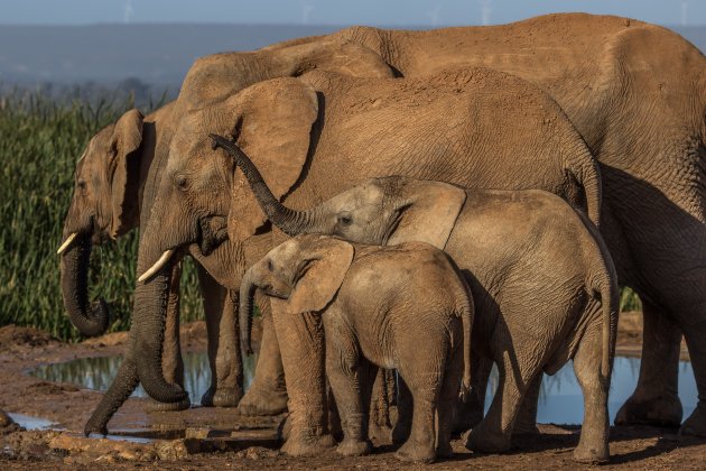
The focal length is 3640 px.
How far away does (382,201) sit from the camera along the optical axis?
1573 centimetres

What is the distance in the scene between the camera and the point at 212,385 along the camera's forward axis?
21578 mm

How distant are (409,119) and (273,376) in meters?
3.48

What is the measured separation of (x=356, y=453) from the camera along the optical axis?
15687mm

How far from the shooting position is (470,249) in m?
15.3

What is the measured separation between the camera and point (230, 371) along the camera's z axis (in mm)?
21531

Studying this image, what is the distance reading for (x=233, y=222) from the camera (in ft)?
58.0

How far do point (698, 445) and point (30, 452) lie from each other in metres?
3.11

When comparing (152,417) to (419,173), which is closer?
(419,173)

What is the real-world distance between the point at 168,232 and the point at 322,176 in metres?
1.59

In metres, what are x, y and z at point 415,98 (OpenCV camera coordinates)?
(0.29, -0.64, 16.97)

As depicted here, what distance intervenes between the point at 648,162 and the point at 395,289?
3294mm

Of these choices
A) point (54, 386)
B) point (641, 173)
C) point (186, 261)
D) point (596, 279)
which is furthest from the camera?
point (186, 261)

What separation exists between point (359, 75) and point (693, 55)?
171 cm

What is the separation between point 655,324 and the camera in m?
19.5

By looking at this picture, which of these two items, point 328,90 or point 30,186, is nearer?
point 328,90

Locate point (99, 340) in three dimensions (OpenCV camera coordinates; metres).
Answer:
(-1.84, 0.76, 26.39)

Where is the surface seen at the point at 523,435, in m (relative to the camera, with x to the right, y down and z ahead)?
(0.78, 0.91, 16.53)

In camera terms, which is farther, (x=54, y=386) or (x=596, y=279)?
(x=54, y=386)

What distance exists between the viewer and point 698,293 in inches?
706

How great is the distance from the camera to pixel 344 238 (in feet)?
52.4

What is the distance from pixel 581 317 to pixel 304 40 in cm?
505

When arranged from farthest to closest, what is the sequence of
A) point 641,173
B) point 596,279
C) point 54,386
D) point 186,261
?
point 186,261 > point 54,386 > point 641,173 > point 596,279
